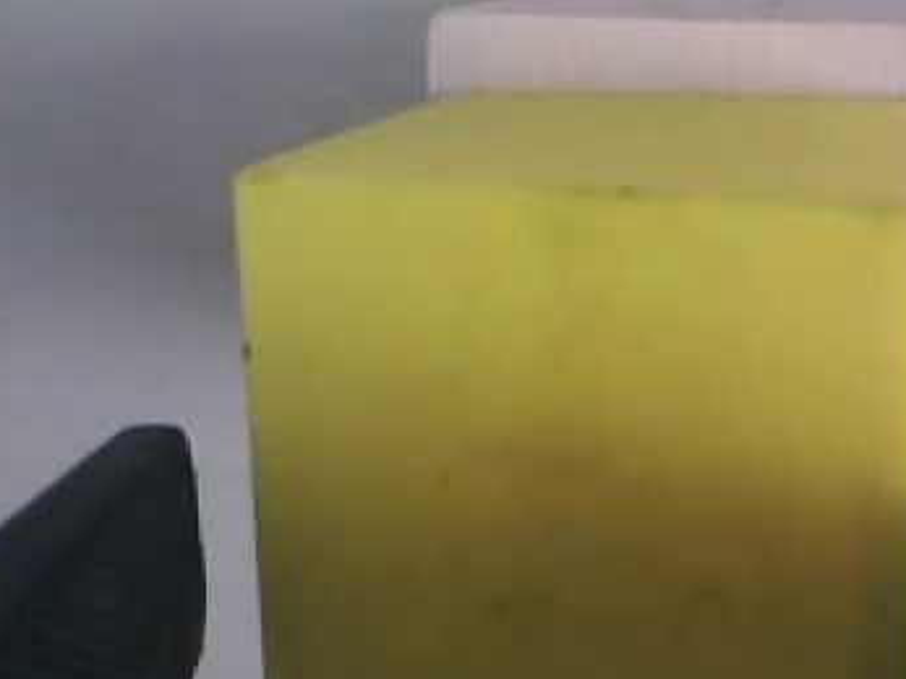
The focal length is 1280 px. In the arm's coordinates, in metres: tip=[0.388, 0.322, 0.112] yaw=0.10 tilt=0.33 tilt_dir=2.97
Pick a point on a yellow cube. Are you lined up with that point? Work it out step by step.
Yellow cube: pixel (591, 466)
Where the gripper would land: (565, 519)
Gap right in the image ≈ 0.004 m
Gap up in the image ≈ 0.012 m
Image right, in the arm's axes = (cos(yaw), sin(yaw)) = (cos(0.10), sin(0.10)) = (0.995, 0.100)
Image up, in the arm's axes = (-sin(yaw), cos(yaw)) = (-0.100, 0.995)
Move = gap right × image right + gap up × image up = 0.004 × (0.995, 0.100) + 0.012 × (-0.100, 0.995) = (0.003, 0.012) m
Goal = tip + move = (0.388, 0.322) + (0.003, 0.012) = (0.391, 0.334) m
Distance to move = √(0.003² + 0.012²) = 0.012 m
Lined up (within 0.02 m)? 0.012 < 0.02, so yes
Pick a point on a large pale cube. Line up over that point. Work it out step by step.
Large pale cube: pixel (839, 87)
Where the gripper would land: (565, 519)
Gap right in the image ≈ 0.017 m
Gap up in the image ≈ 0.032 m
Image right, in the arm's axes = (cos(yaw), sin(yaw)) = (cos(0.10), sin(0.10)) = (0.995, 0.100)
Image up, in the arm's axes = (-sin(yaw), cos(yaw)) = (-0.100, 0.995)
Move = gap right × image right + gap up × image up = 0.017 × (0.995, 0.100) + 0.032 × (-0.100, 0.995) = (0.014, 0.034) m
Goal = tip + move = (0.388, 0.322) + (0.014, 0.034) = (0.402, 0.356) m
Distance to move = √(0.014² + 0.034²) = 0.037 m
Lined up before the move (within 0.02 m)? 0.037 ≥ 0.02, so no
